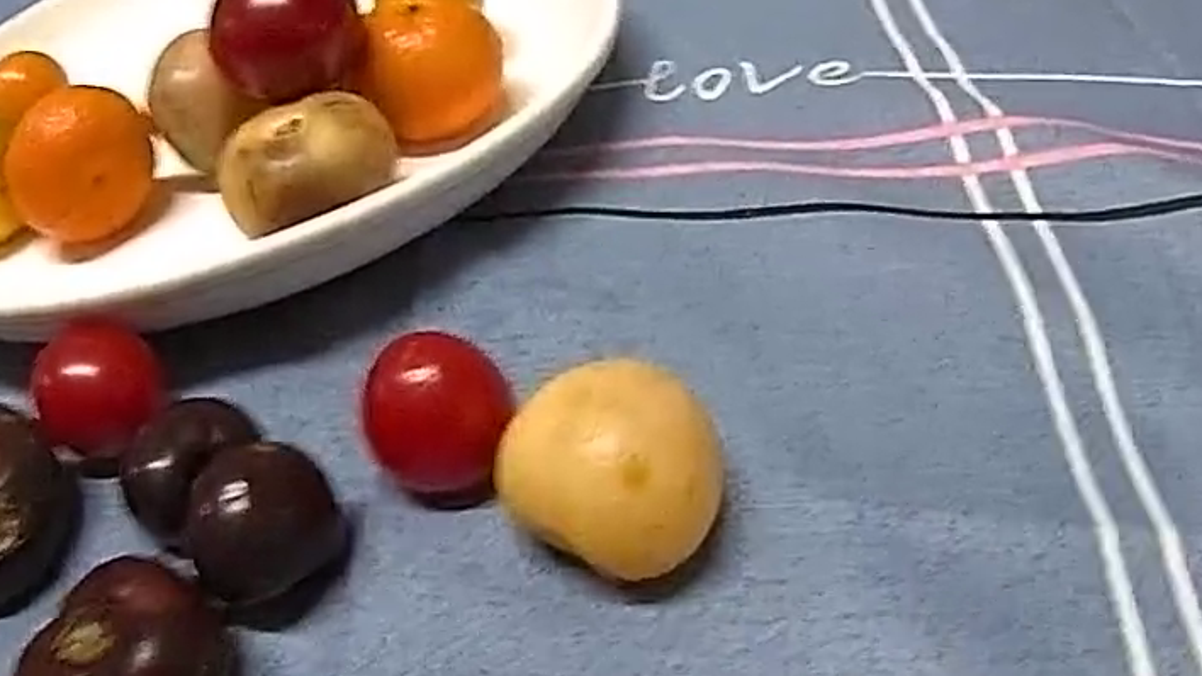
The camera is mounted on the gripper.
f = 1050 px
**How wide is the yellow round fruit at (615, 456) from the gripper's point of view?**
Roughly 38 mm.

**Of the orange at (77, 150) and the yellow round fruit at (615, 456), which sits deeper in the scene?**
The orange.

